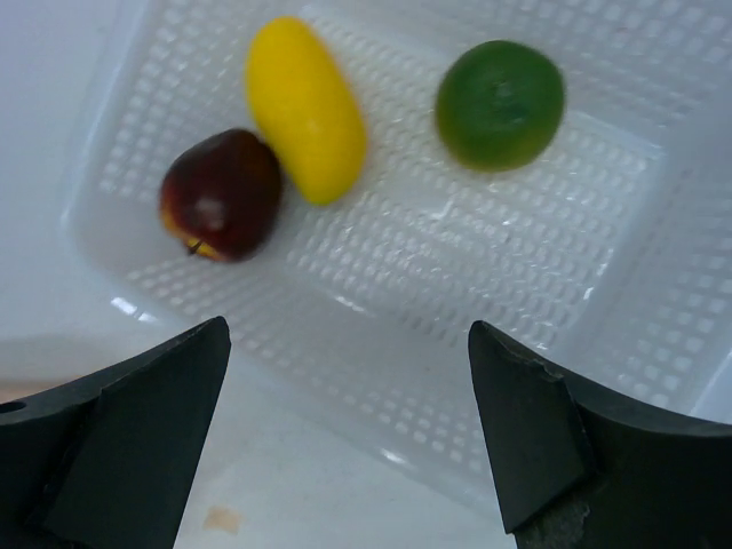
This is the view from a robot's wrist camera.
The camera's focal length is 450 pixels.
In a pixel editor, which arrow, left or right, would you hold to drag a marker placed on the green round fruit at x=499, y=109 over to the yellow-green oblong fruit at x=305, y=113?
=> Left
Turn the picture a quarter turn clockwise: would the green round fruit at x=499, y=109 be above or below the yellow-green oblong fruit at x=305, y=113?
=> Below
